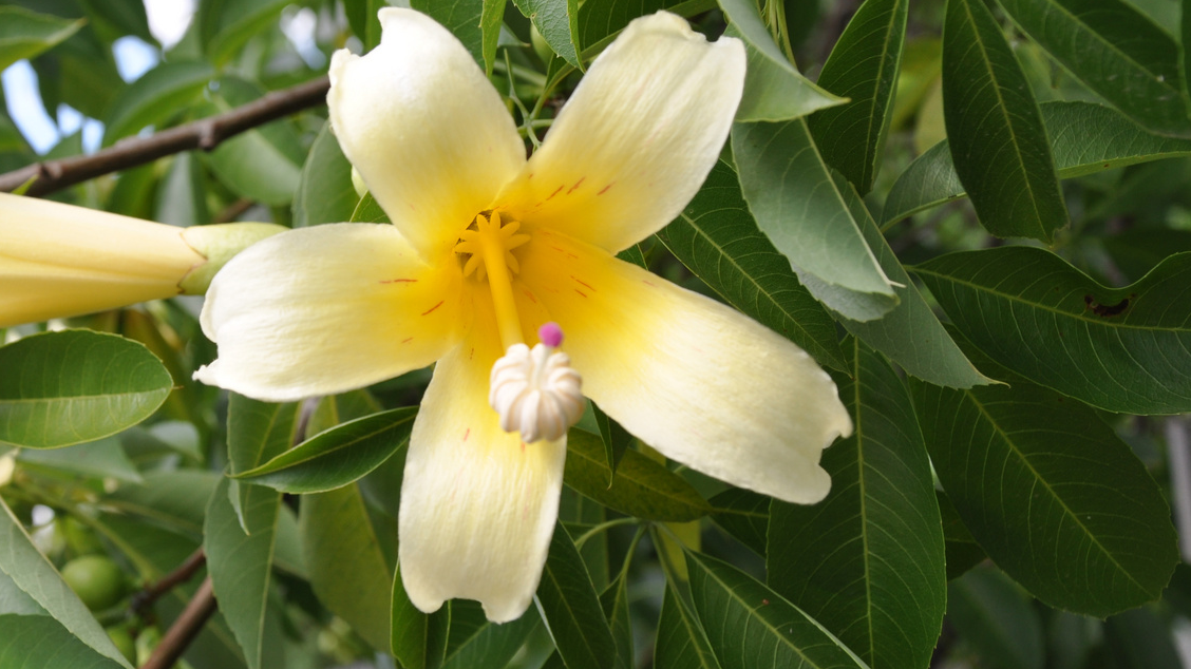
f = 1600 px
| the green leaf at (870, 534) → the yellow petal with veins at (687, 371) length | 2.8 inches. |
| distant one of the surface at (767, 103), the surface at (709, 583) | The surface at (709, 583). |
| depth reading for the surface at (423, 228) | 11.5 inches. |
